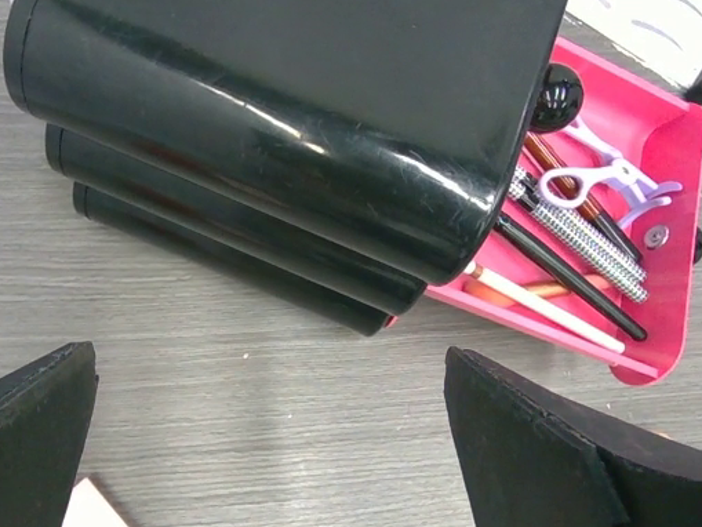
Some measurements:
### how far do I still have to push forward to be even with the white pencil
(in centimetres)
12

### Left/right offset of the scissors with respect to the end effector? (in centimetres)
20 right

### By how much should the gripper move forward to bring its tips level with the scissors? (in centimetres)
19

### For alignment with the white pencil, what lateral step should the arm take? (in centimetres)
12 right

